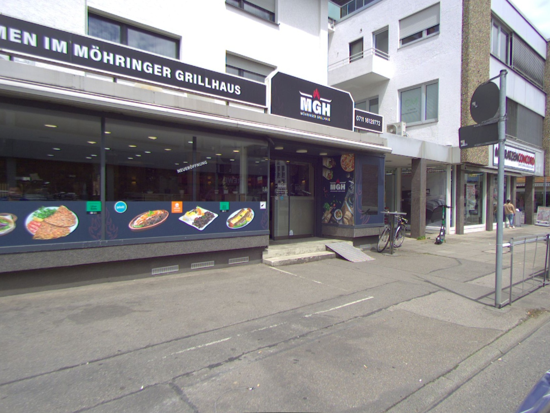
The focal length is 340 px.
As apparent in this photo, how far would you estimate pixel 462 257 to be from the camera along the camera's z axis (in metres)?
8.60

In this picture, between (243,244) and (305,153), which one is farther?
(305,153)

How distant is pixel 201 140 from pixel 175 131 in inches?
66.8

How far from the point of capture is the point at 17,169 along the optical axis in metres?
13.1

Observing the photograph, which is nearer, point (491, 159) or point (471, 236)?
point (471, 236)

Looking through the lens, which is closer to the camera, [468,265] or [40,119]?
[40,119]

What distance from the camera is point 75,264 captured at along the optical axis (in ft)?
17.5

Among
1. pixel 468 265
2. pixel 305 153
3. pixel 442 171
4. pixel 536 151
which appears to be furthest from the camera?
pixel 536 151

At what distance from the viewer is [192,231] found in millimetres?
6401

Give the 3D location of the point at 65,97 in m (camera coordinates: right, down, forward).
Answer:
(-2.88, -1.44, 4.76)

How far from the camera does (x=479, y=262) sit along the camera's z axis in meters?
8.04

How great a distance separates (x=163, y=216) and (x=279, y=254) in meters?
2.81

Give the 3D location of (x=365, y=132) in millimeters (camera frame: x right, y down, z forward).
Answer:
(2519, -1967, 9355)

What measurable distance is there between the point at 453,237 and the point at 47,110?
12834mm

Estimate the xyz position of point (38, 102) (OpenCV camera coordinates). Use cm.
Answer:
(-334, -142, 489)

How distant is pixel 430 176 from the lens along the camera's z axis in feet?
48.5

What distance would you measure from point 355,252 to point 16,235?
6730 mm

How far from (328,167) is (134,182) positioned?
9218 mm

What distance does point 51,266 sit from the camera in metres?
5.12

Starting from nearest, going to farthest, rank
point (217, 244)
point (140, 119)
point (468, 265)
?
point (140, 119)
point (217, 244)
point (468, 265)

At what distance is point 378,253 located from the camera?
29.2 ft

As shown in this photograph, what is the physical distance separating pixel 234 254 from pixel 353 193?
391cm

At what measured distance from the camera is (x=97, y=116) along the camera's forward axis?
5373mm
